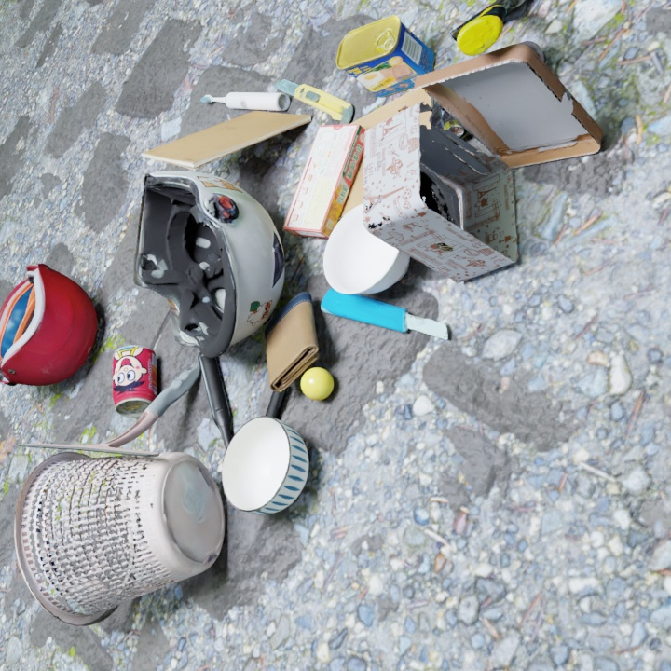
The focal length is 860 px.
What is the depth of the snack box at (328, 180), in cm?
115.3
